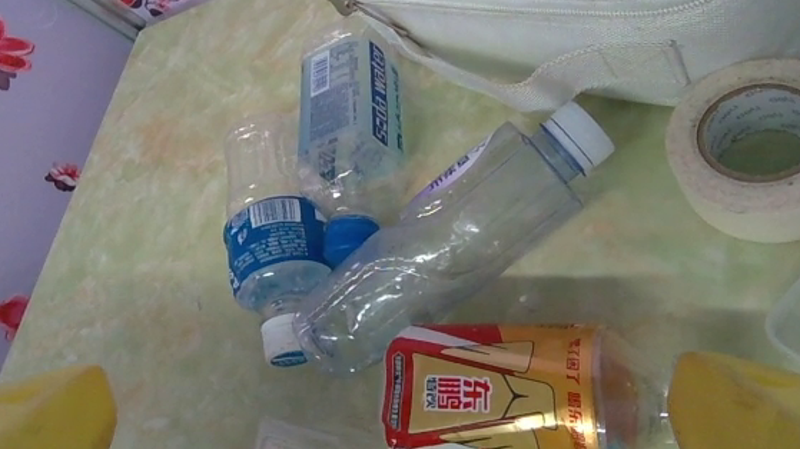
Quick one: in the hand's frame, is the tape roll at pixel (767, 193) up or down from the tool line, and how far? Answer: The gripper's vertical error to the tape roll at pixel (767, 193), expressed in its own frame, is 2.1 centimeters down.
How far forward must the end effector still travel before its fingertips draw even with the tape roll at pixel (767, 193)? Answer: For the fingertips to be even with the tape roll, the arm must advance 11.1 centimeters.
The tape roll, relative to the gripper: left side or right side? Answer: Measured against the claw, the tape roll lies right.
